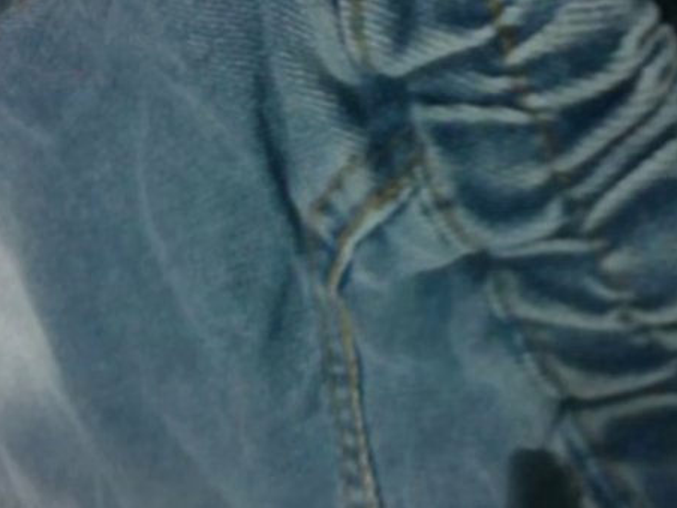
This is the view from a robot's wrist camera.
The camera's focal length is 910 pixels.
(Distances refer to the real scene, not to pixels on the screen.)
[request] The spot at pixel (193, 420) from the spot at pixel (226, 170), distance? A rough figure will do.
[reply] 0.08 meters
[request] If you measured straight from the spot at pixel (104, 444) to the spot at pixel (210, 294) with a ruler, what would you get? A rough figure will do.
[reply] 0.11 meters
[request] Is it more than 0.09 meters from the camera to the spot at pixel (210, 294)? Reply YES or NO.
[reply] YES
